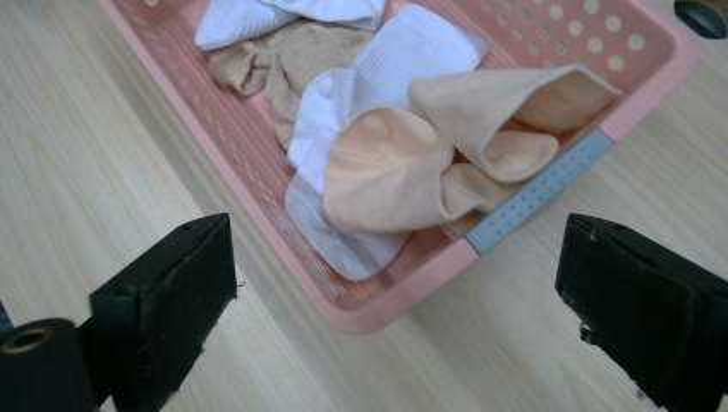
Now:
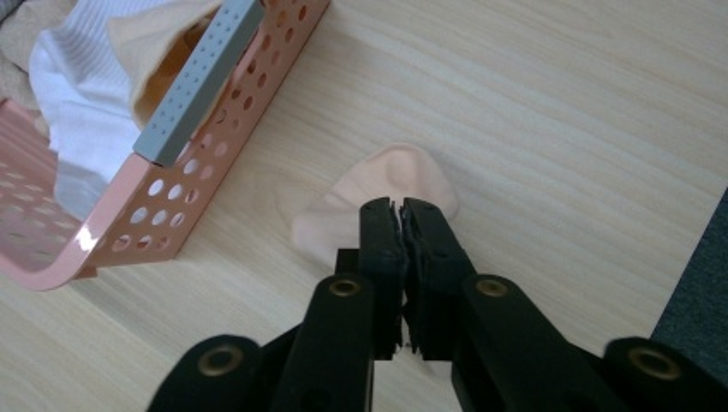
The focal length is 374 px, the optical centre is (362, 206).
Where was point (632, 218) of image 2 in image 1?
out of view
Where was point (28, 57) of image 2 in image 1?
[308, 78]
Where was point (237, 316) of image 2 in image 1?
[407, 383]
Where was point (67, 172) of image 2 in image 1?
[299, 187]
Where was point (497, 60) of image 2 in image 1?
[722, 245]
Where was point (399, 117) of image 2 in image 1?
hidden
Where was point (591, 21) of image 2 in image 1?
out of view
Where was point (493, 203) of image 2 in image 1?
hidden
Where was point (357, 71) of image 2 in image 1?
[587, 202]
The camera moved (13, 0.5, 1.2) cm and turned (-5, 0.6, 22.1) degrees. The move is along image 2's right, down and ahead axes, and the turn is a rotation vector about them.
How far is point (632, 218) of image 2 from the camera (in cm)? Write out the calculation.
Match in image 1: out of view, so can't triangulate
Estimated depth: about 19.6 cm
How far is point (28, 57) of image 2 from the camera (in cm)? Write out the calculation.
Match in image 1: (308, 78)
Lens distortion: small
Without the rotation = (308, 78) rotated by (5, -0.6, -22.1) degrees = (250, 73)
Parallax in x = 250 - 28 = 222 px
Pixels from centre = 250 - 362 = -112 px
Depth = (focal length * move right - pixels from centre * move ahead) / parallax = (374 * 13 - (-112) * 1.2) / 222 = (4862 - (-134.4)) / 222 = 4996.4 / 222 = 22.5 cm
